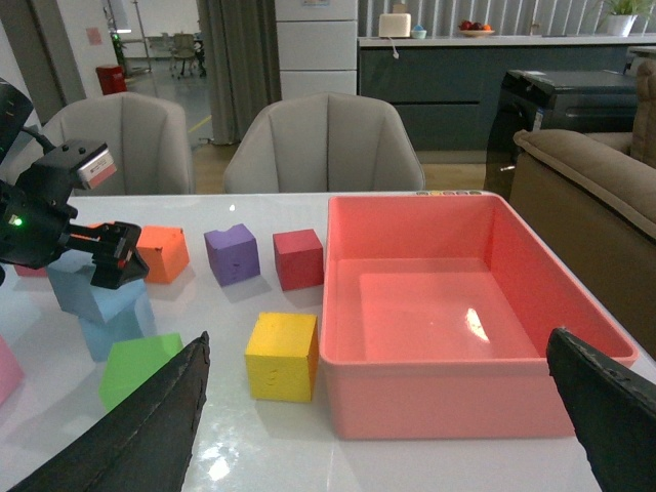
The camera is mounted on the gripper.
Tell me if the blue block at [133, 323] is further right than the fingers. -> no
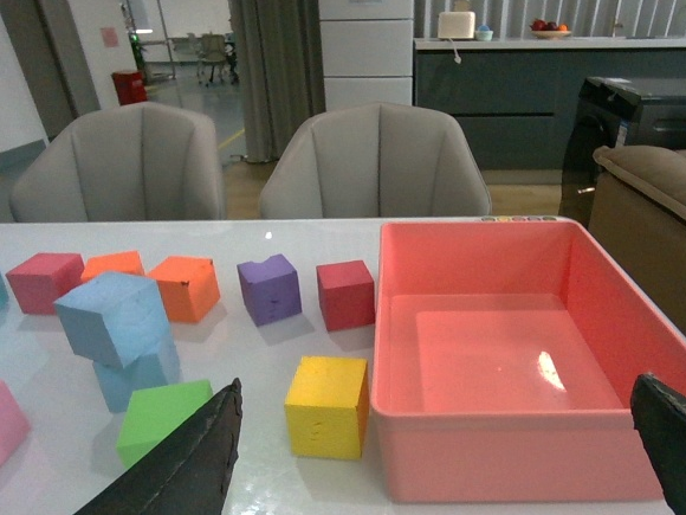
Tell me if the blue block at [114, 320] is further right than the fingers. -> no
